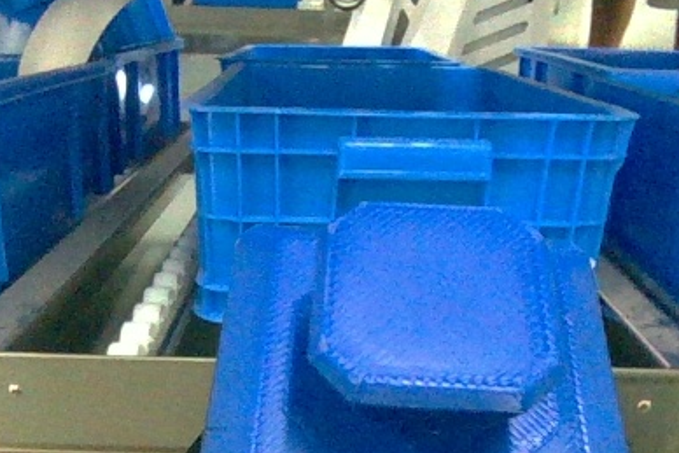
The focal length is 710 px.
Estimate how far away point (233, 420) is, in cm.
6.7
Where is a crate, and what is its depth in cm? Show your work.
Location: (300, 142)
Edges: (199, 193), (611, 182)
Apparent span = √((611 − 199)² + (193 − 182)²) = 412 px
Real span ≈ 29.9 cm
Depth = focal length × real span ÷ apparent span = 710 × 29.9 ÷ 412 = 51.5 cm
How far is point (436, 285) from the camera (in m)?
0.067
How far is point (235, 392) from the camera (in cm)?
6.9
